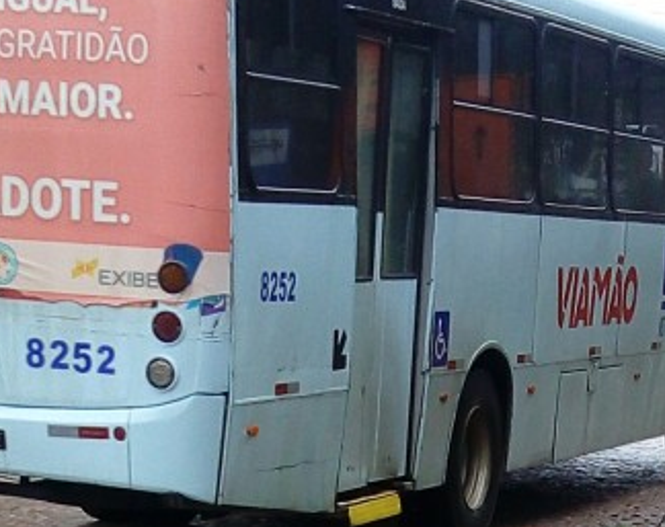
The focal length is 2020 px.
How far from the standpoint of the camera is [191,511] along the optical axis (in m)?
8.52

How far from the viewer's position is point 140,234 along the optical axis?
8290 millimetres

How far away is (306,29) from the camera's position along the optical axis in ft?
29.7

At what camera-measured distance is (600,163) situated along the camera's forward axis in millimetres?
12657

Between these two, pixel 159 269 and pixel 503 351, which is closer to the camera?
pixel 159 269

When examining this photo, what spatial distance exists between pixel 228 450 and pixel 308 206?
4.07 ft

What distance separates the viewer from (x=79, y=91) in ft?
27.6

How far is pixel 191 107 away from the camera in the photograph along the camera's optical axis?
326 inches

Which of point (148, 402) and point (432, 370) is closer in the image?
point (148, 402)

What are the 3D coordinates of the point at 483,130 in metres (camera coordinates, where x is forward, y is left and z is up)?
(10.96, -0.82, 0.72)

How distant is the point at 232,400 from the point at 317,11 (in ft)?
6.22

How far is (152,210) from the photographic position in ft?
27.2

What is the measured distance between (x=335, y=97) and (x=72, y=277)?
164cm

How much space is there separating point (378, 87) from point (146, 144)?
1817mm

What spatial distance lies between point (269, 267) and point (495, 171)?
2.76m

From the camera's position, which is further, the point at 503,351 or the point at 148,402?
the point at 503,351

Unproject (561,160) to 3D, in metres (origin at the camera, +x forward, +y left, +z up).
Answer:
(12.00, -1.36, 0.61)

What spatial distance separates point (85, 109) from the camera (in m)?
8.40

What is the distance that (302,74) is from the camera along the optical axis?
29.6 ft

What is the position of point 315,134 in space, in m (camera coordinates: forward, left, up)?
(9.11, 0.08, 0.58)

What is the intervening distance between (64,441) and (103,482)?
24cm
